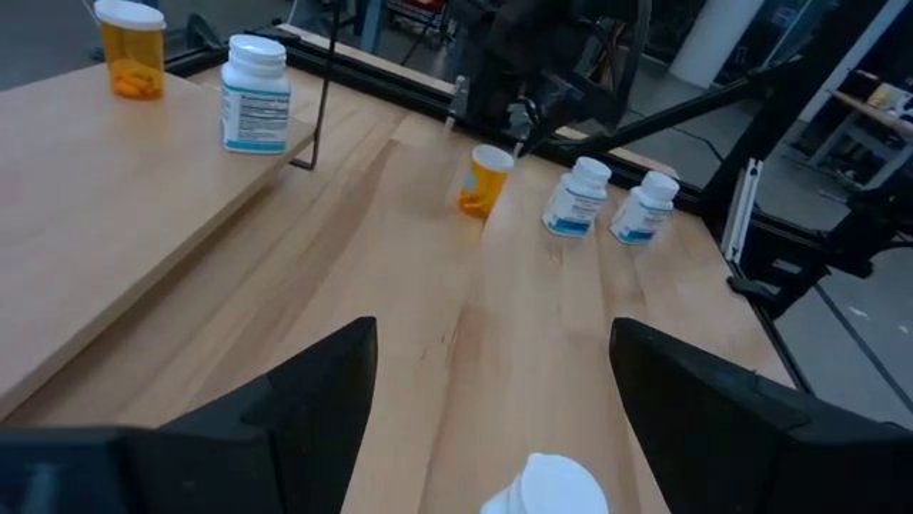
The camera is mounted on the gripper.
How long is the white medicine bottle located at x=648, y=207, measured along its longest visible side? Roughly 8.8 centimetres
How long is the carried orange bottle located at x=492, y=162, measured along its longest visible side? Roughly 7.4 centimetres
between the white medicine bottle located at x=648, y=207 and the small orange bottle located at x=131, y=20 which is further from camera The white medicine bottle
Looking at the picture, what's the actual width of the carried orange bottle located at x=492, y=162? Roughly 3.6 centimetres
What would you say the width of the white medicine bottle located at x=648, y=207 is? Roughly 4.9 centimetres
How much distance lies between the carried orange bottle located at x=492, y=162 and the white medicine bottle located at x=648, y=207, point to point? Roughly 19.7 centimetres
